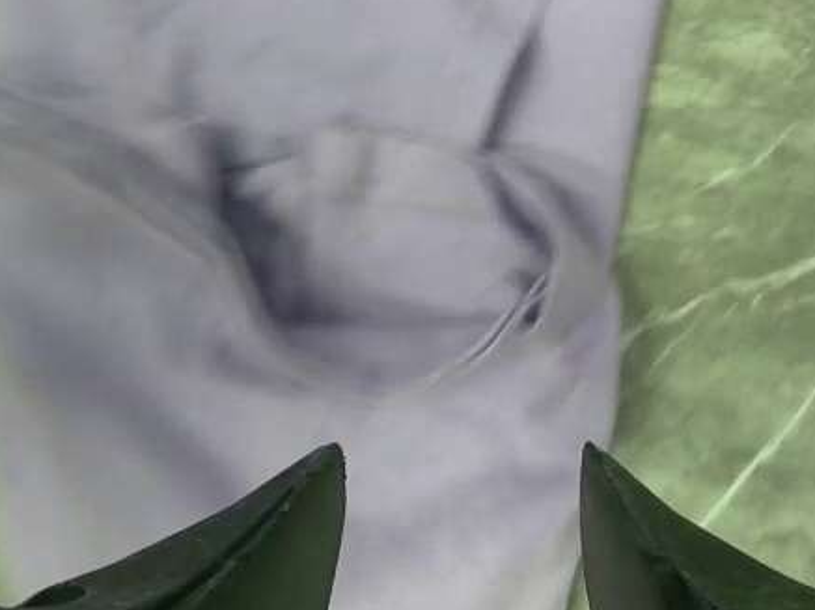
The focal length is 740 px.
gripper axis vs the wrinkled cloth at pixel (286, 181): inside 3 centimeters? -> Nope.
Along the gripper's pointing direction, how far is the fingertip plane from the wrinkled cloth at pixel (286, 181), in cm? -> 12.4 centimeters ahead.
